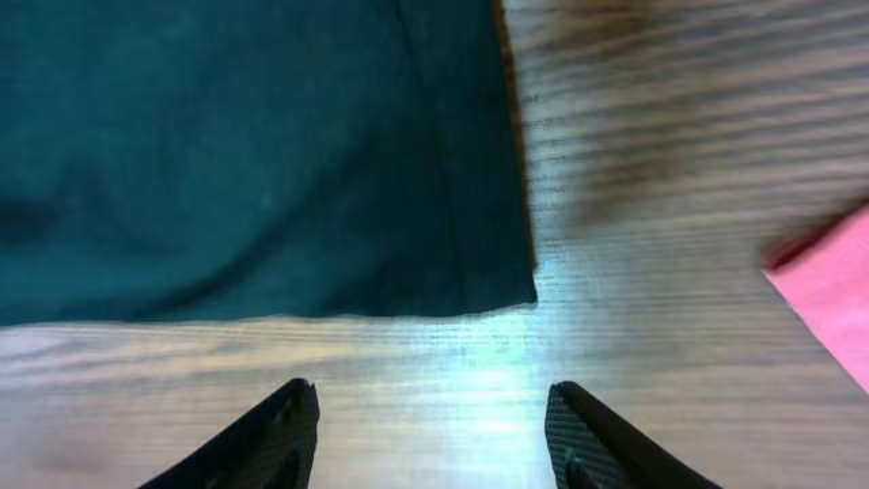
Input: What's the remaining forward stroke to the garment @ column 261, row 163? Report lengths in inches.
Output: 1.5 inches ahead.
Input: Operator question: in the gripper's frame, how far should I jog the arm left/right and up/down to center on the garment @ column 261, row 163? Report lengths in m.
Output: It's 0.044 metres left and 0.043 metres up in the gripper's frame.
